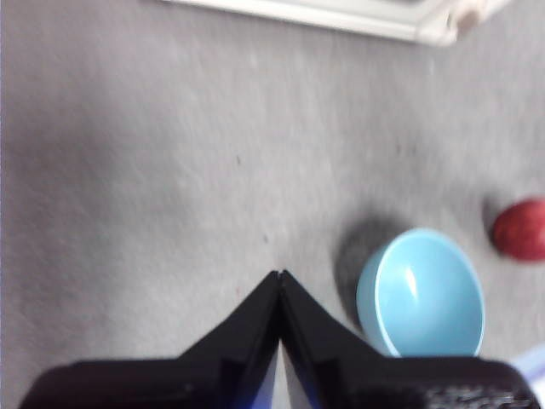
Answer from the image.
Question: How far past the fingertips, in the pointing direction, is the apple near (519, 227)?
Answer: 27.8 cm

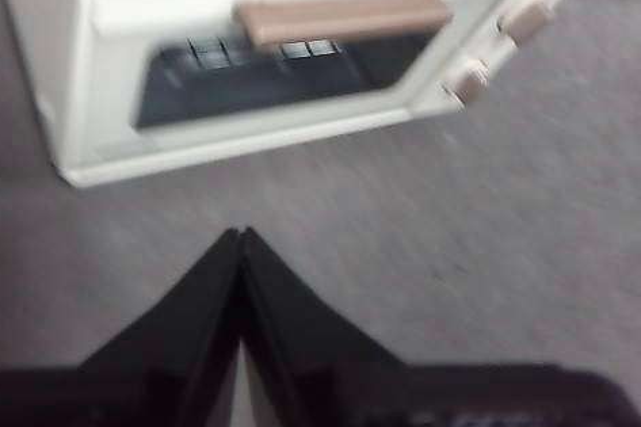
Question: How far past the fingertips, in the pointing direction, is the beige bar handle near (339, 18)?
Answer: 23.7 cm

